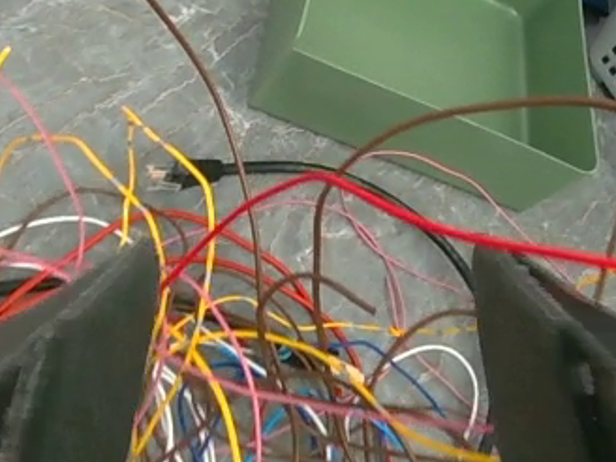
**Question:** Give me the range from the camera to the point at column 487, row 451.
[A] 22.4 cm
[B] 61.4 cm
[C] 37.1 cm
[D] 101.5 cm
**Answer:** [C]

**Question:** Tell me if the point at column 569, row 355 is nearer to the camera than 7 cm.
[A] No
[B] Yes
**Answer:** [A]

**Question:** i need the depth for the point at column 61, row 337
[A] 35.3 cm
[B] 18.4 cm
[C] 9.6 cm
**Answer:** [C]

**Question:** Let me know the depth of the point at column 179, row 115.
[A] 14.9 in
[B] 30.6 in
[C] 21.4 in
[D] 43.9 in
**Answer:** [A]

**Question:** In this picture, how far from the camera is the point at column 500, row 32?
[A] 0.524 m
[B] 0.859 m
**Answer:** [A]

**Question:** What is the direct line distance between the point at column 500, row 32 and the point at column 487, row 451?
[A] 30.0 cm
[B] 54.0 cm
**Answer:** [A]

